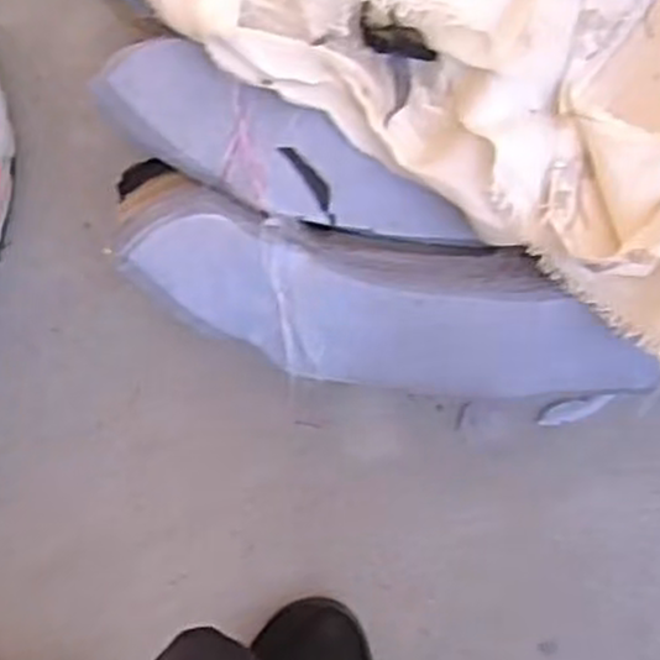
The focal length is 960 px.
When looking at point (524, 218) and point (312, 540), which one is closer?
point (524, 218)

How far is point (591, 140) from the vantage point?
0.446 m

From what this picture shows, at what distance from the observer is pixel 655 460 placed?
1.964ft

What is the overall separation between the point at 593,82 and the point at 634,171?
52 millimetres

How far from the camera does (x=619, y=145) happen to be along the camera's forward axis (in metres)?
0.440

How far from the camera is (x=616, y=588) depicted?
1.958 ft

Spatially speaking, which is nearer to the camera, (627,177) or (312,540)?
(627,177)

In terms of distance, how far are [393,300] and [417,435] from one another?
0.158 metres

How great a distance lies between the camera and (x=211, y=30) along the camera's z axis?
429 mm

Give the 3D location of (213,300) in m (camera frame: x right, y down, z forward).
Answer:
(-0.056, -0.015, 0.468)

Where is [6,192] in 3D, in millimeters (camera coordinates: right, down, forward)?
(-189, -81, 564)

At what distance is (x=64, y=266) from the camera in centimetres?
59.3

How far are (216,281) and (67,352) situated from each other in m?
0.173

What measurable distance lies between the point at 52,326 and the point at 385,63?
276mm

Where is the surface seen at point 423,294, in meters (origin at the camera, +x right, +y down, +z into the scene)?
(0.045, -0.017, 0.458)

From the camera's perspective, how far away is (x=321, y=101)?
1.490 ft

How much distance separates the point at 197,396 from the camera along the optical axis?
0.591 metres

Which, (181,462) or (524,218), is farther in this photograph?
(181,462)

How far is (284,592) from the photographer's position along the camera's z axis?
0.598 metres

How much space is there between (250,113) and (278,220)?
5.5 cm

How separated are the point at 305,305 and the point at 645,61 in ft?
0.653
